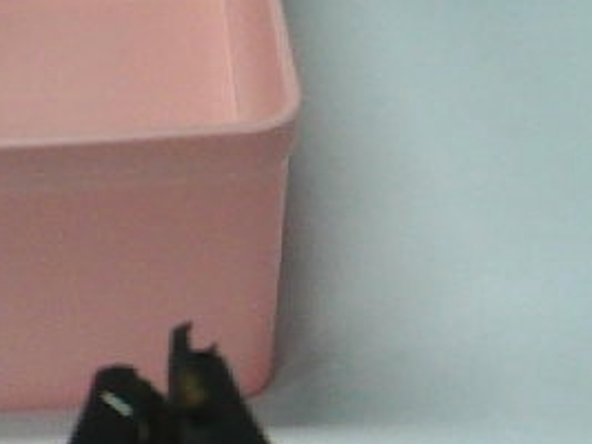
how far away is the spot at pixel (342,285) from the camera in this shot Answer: 14.6in or so.
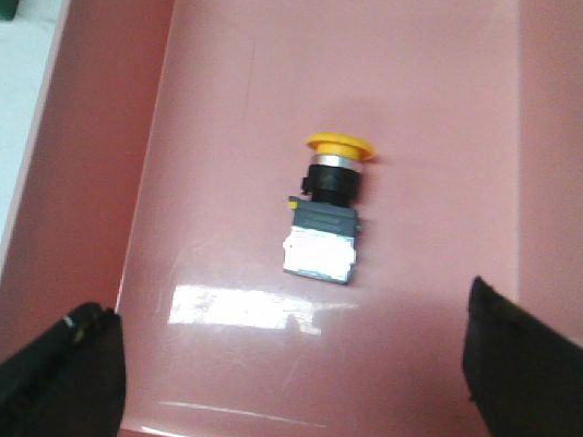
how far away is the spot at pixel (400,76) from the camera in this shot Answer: 12.7in or so.
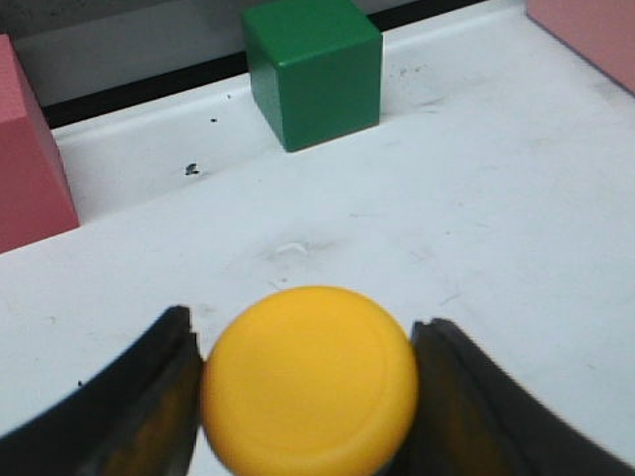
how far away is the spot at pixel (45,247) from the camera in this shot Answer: 10.6in or so.
